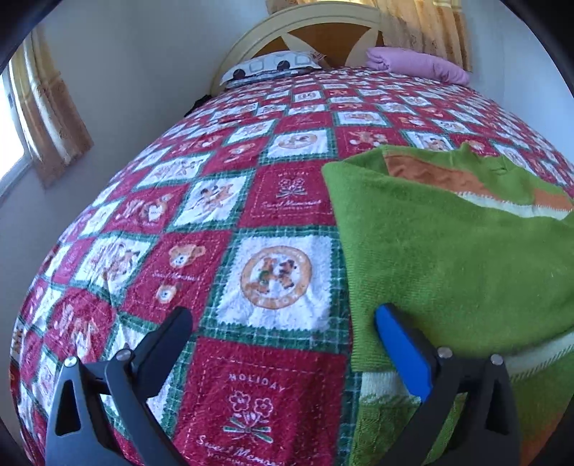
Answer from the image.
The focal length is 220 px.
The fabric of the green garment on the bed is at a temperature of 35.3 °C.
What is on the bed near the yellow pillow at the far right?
That pillow is purple, not yellow; a patterned pillow is near it.
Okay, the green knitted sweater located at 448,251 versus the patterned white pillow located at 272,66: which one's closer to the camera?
The green knitted sweater
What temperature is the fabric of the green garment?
The green garment's fabric is at 35.3 °C.
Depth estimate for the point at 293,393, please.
9.1 cm
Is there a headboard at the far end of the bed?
Yes, there is.
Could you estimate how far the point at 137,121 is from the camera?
116.4 cm
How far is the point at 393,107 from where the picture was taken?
34.6 cm
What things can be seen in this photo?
A bed with a patterned quilt, a green garment, pillows, a headboard, curtains and a black gripper with blue on it.
